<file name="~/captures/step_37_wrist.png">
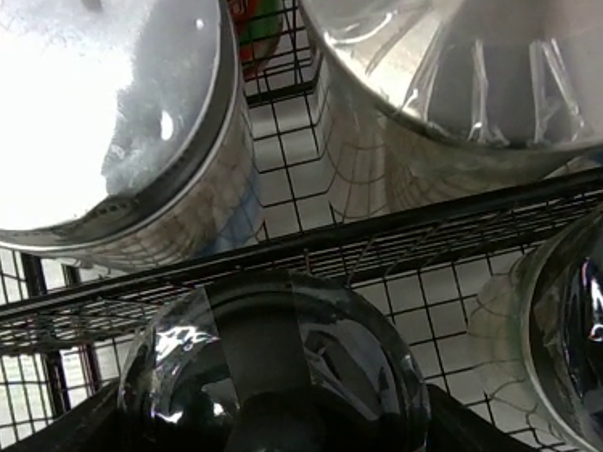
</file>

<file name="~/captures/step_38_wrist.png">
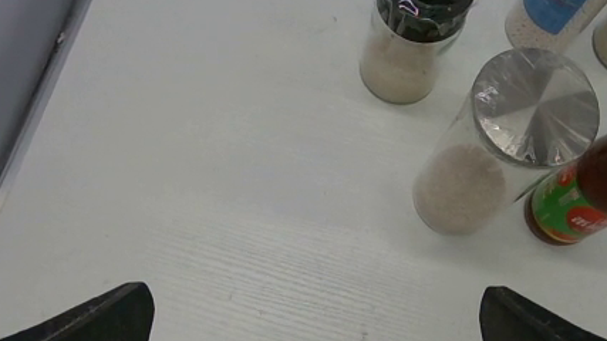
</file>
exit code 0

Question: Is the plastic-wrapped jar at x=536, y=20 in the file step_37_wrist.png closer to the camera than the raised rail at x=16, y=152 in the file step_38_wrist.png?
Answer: yes

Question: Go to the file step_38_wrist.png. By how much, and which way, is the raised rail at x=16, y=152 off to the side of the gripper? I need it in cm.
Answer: 24.9 cm left

